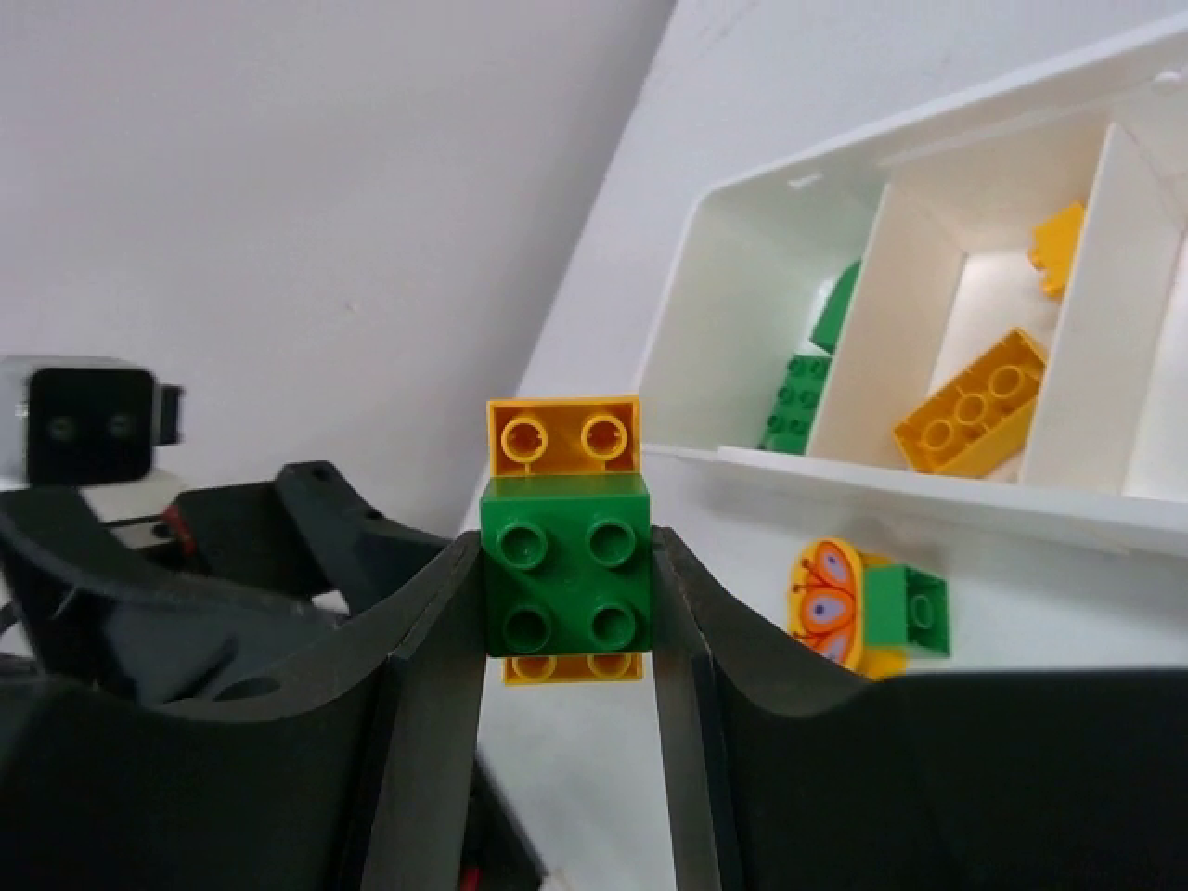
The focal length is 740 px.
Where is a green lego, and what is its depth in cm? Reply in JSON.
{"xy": [904, 602], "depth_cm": 27.8}
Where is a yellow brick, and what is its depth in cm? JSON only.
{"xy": [971, 426], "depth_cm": 28.1}
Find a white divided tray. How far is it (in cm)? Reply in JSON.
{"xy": [938, 195], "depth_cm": 30.0}
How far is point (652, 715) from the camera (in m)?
0.418
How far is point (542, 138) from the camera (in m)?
0.746
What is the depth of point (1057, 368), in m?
0.221
